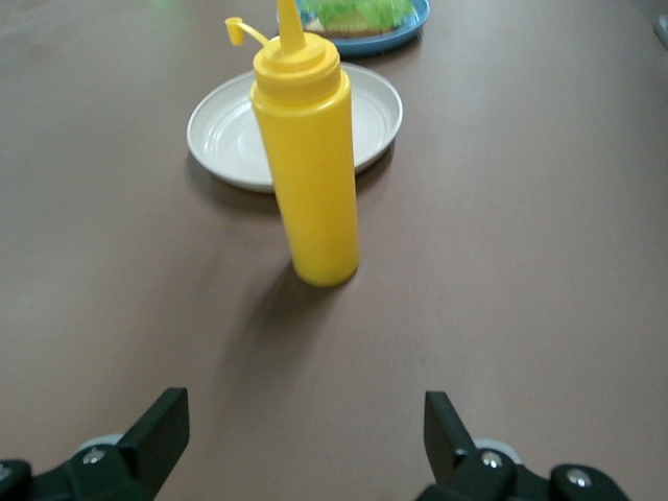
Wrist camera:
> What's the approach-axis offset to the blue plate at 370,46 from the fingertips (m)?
About 0.331m along the axis.
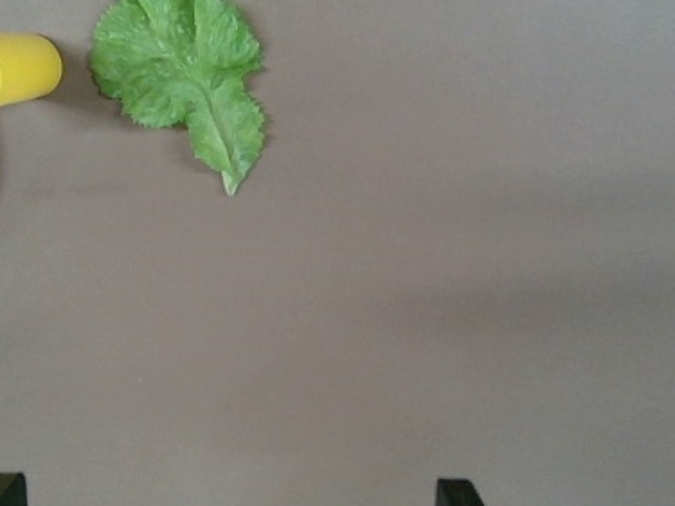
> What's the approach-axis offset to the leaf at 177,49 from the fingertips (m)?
About 0.371m along the axis.
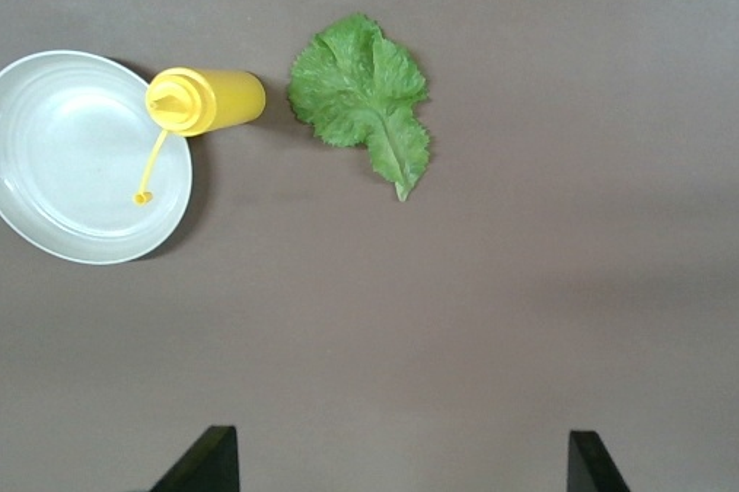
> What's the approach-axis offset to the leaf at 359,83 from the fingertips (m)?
About 0.371m along the axis.
